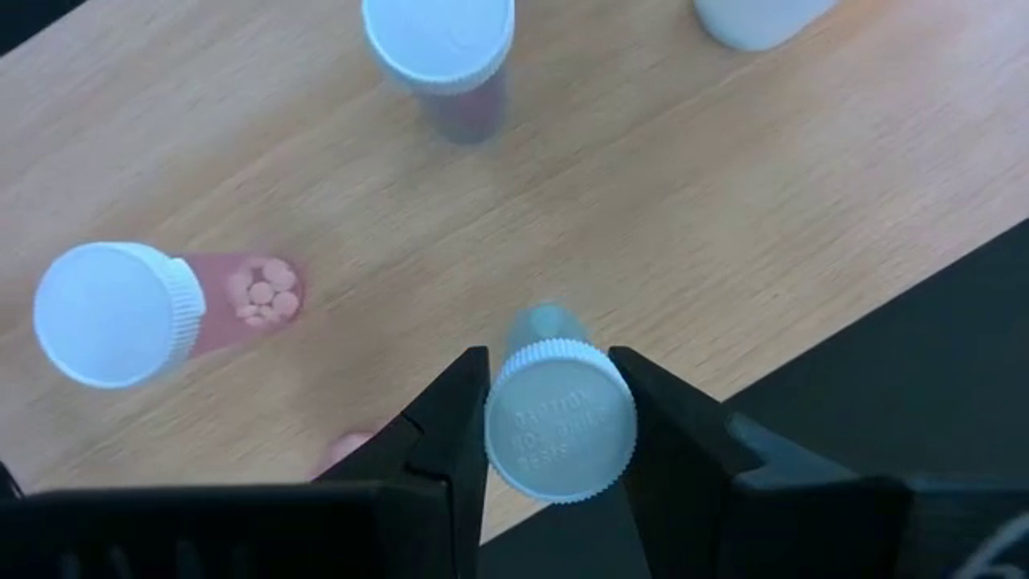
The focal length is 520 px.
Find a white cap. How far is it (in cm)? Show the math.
Pixel: (561, 422)
Opposite edges: (561, 340), (561, 500)
Span in the image = 500 - 340 = 160 px
Real span ≈ 2.6 cm
Depth = focal length × real span / span in the image = 520 × 2.6 / 160 = 8.4 cm
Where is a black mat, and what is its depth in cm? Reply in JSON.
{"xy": [917, 404], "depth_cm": 16.6}
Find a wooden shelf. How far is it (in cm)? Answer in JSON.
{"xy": [772, 179], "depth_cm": 15.1}
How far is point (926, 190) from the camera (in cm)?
15.1
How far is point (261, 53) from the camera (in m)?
0.15
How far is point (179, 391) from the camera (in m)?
0.16
